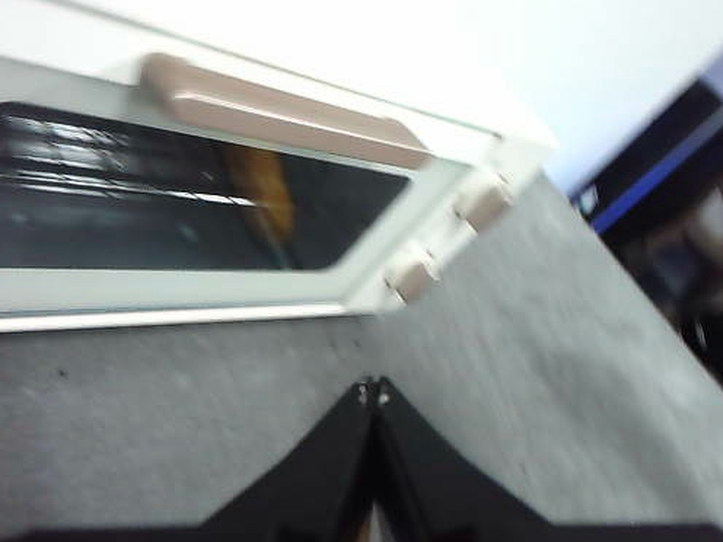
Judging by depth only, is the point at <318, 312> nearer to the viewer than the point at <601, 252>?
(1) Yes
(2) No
1
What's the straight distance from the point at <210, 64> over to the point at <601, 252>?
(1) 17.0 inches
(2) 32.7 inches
2
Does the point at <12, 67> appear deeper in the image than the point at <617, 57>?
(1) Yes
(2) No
2
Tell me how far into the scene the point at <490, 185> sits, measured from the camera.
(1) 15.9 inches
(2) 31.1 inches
1
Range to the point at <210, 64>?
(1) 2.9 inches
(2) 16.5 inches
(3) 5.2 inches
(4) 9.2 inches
4
